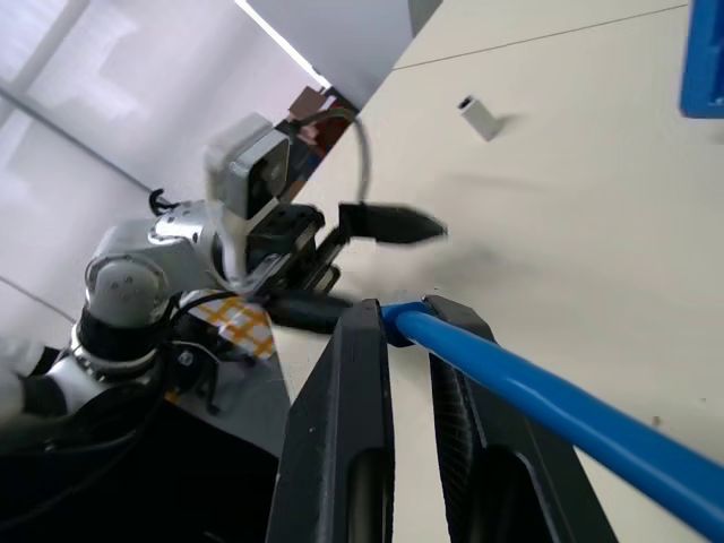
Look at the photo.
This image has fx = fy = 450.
Query: how far the white coupler at column 480, row 117 from pixel column 122, row 285
Result: Approximately 11.9 in
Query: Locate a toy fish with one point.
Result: Not in the image
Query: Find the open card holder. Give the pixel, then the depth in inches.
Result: Not in view
